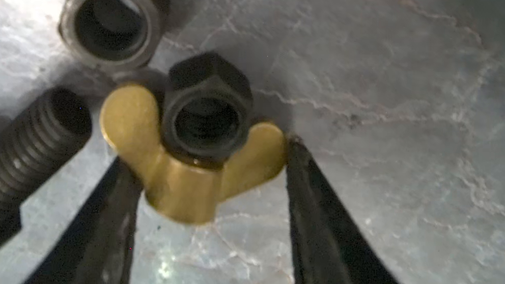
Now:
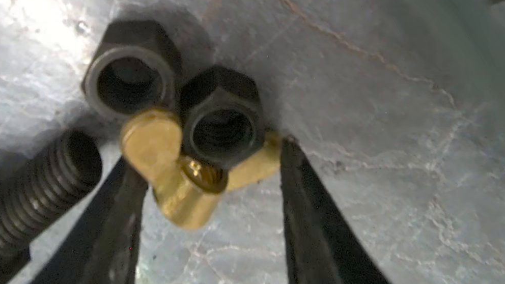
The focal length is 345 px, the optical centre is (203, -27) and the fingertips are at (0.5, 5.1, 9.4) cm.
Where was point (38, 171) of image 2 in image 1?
[19, 128]
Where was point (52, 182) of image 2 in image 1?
[34, 139]
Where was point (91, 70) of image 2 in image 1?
[68, 10]
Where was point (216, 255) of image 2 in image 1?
[225, 224]
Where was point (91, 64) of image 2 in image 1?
[67, 4]
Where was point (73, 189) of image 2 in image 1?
[57, 146]
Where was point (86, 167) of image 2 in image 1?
[72, 124]
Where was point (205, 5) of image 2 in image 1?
out of view
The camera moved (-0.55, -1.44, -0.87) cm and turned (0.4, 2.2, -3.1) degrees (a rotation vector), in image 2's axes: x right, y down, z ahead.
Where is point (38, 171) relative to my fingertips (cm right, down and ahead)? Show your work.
Match in image 1: (19, 128)
Lens distortion: small
Without the rotation = (19, 128) rotated by (-0.4, -2.2, 3.1) degrees = (-7, 124)
Disparity in y = 124 − 171 = -47 px
Pixels from centre = 124 − (-27) = 151 px
Depth = (focal length × move down − pixels from centre × move ahead) ÷ disparity = (345 × (-1.44) − 151 × (-0.87)) ÷ (-47) = (-496.8 − (-131.37)) ÷ (-47) = -365.43 ÷ (-47) = 7.8 cm
Right of the camera ≈ -3.7 cm
Down from the camera ≈ 4.2 cm
From the fingertips = (right, down, depth) − fingertips = (-3.7, 4.2, 7.8) − (0.5, 5.1, 9.4) = (-4.2, -0.9, -1.6) cm
Would the fingertips close on that exact spot? maybe
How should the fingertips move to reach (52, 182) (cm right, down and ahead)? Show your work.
Match in image 1: (34, 139)
Lens distortion: small, but non-square pixels can throw off triangulation
Depth by eye ≈ 8.3 cm
Right of the camera ≈ -3.6 cm
Down from the camera ≈ 4.7 cm
From the fingertips = (right, down, depth) − fingertips = (-3.6, 4.7, 8.3) − (0.5, 5.1, 9.4) = (-4.1, -0.4, -1.1) cm
Would the fingertips close on that exact spot? maybe
